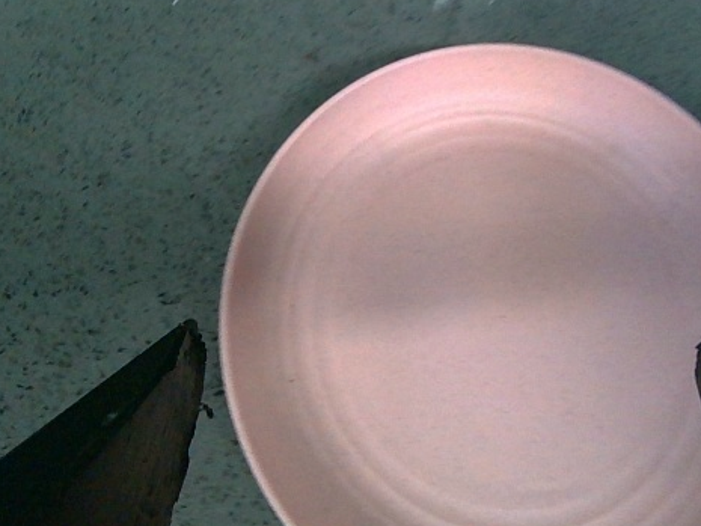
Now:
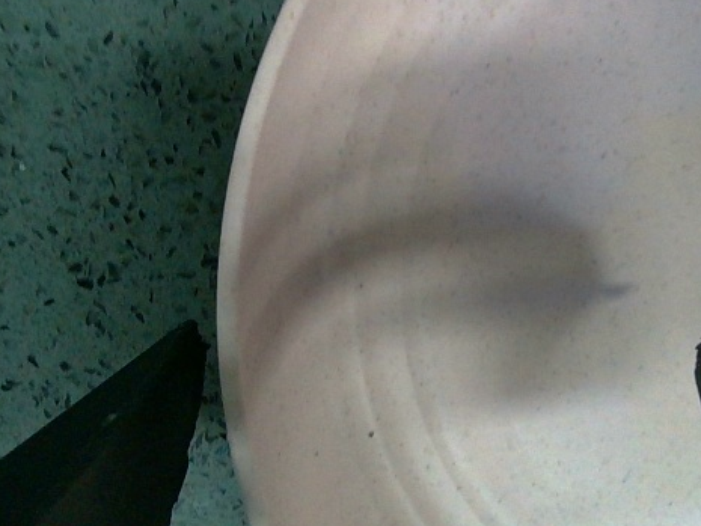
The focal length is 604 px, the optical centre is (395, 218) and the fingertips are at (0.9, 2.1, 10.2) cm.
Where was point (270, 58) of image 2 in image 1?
[257, 186]
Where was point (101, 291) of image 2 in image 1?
[171, 307]
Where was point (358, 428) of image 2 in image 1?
[284, 376]
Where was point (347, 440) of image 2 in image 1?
[278, 381]
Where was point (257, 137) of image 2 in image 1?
[246, 225]
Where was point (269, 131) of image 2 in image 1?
[251, 222]
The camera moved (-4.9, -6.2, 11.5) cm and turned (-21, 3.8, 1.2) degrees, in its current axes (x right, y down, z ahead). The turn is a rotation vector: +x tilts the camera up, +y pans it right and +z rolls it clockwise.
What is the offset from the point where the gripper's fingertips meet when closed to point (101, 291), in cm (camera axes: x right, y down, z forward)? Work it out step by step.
Same point in image 1: (171, 307)
Lens distortion: small
With the camera's turn undone = (171, 307) rotated by (21, -3.8, -1.2) degrees = (120, 87)
Shift in y = 87 - 291 = -204 px
Pixels from centre = 87 - 218 = -131 px
Depth = (focal length × move down - pixels from centre × move ahead) / shift = (604 × (-6.2) - (-131) × 11.5) / (-204) = (-3744.8 - (-1506.5)) / (-204) = -2238.3 / (-204) = 11.0 cm
Right of the camera = (x - centre x) × depth / focal length = (101 - 395) × 11.0 / 604 = -5.4 cm
Down from the camera = (y - centre y) × depth / focal length = (291 - 218) × 11.0 / 604 = 1.3 cm
From the fingertips = (right, down, depth) - fingertips = (-5.4, 1.3, 11.0) - (0.9, 2.1, 10.2) = (-6.3, -0.8, 0.8) cm
Would closing now pinch that exact spot? no
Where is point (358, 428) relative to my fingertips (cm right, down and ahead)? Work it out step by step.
Same point in image 1: (284, 376)
Lens distortion: small
With the camera's turn undone = (284, 376) rotated by (21, -3.8, -1.2) degrees = (246, 154)
Shift in y = 154 - 428 = -274 px
Pixels from centre = 154 - 218 = -64 px
Depth = (focal length × move down - pixels from centre × move ahead) / shift = (604 × (-6.2) - (-64) × 11.5) / (-274) = (-3744.8 - (-736)) / (-274) = -3008.8 / (-274) = 11.0 cm
Right of the camera = (x - centre x) × depth / focal length = (358 - 395) × 11.0 / 604 = -0.7 cm
Down from the camera = (y - centre y) × depth / focal length = (428 - 218) × 11.0 / 604 = 3.8 cm
From the fingertips = (right, down, depth) - fingertips = (-0.7, 3.8, 11.0) - (0.9, 2.1, 10.2) = (-1.6, 1.7, 0.8) cm
Would closing now pinch that exact spot? no
